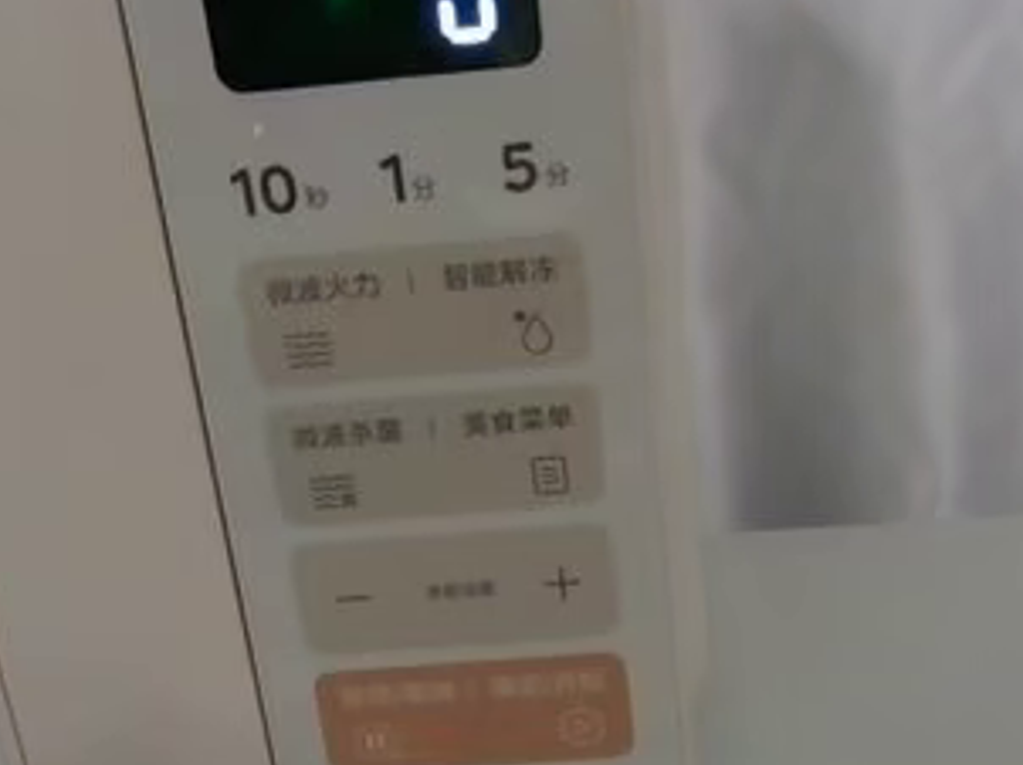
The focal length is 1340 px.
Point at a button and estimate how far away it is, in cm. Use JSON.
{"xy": [536, 580], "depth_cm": 24.2}
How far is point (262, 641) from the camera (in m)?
0.248
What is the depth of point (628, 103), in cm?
21.5
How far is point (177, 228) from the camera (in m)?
0.222
